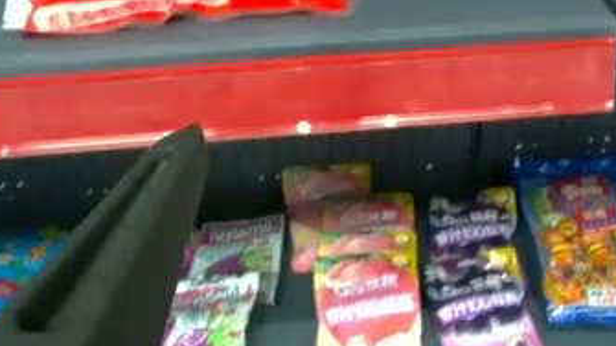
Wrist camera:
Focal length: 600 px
what is distance between the spot at (186, 345) and the spot at (85, 32)
(a) 88 millimetres
(b) 147 millimetres
(c) 243 millimetres
(d) 404 millimetres

(d)

Depth estimate for the spot at (186, 345), please.
(a) 663 millimetres
(b) 169 millimetres
(c) 335 millimetres
(d) 1312 millimetres

(a)

Could you tell me how far apart the spot at (107, 256) and the spot at (396, 43) really are?
(a) 248 millimetres
(b) 494 millimetres

(a)

How far back from the lens is the spot at (52, 302)?
(a) 89 millimetres
(b) 45 millimetres

(a)

Find which of the spot at (107, 256) and the spot at (429, 276) lies farther from the camera.
(a) the spot at (107, 256)
(b) the spot at (429, 276)

(b)

